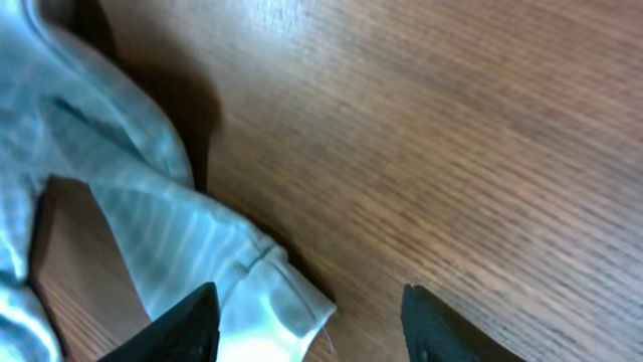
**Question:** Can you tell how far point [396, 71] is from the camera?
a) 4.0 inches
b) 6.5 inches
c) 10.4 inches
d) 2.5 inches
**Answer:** a) 4.0 inches

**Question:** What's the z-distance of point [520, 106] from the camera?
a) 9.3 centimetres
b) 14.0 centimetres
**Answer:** a) 9.3 centimetres

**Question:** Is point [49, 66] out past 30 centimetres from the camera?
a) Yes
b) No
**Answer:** b) No

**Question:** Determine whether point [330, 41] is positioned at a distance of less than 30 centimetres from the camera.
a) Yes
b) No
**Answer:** a) Yes

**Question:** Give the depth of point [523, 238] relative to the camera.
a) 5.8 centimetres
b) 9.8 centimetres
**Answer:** b) 9.8 centimetres

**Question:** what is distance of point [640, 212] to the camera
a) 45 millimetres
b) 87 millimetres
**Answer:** b) 87 millimetres

